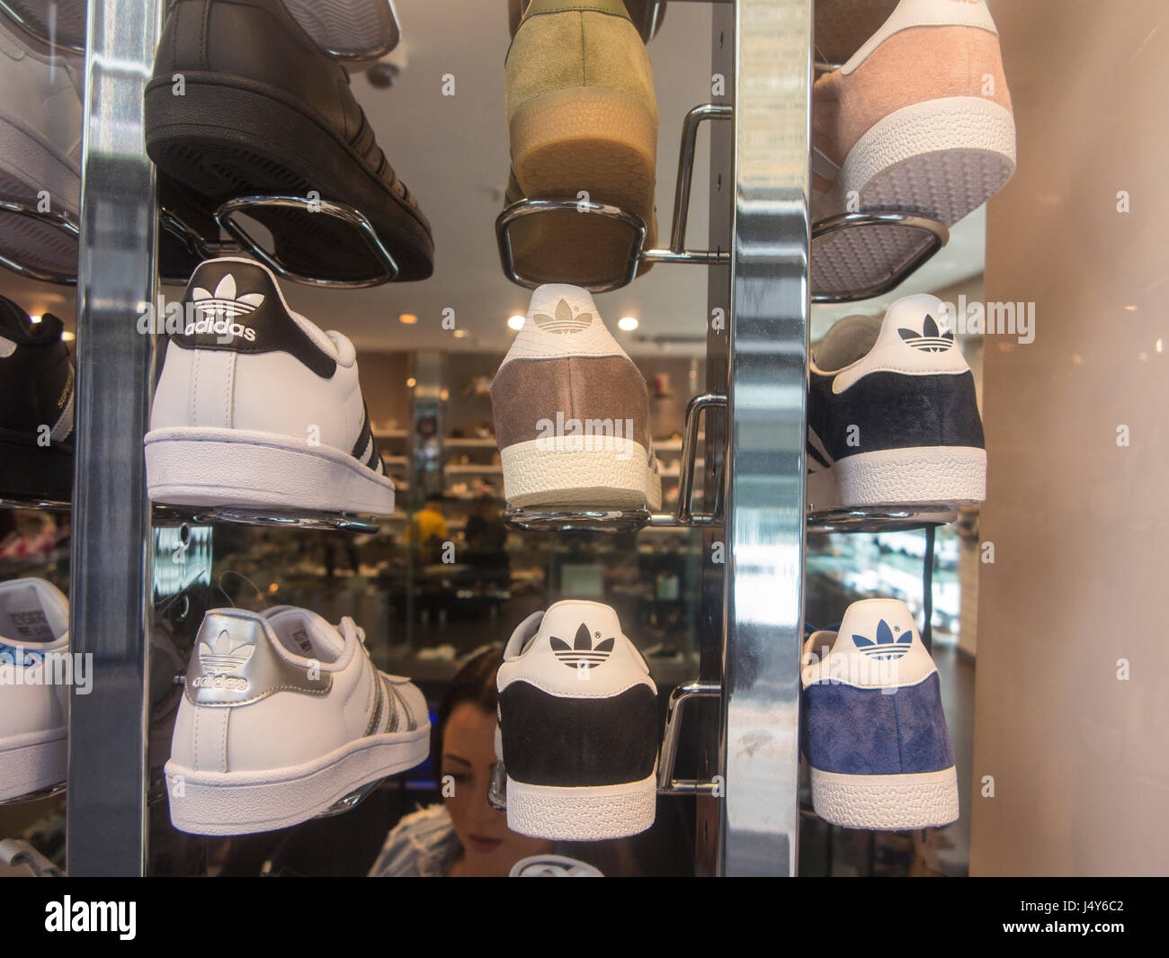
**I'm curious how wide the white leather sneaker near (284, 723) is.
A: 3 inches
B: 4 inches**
B

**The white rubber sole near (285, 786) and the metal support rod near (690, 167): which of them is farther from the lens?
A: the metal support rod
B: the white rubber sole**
A

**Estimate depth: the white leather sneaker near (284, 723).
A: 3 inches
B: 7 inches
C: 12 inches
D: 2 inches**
C

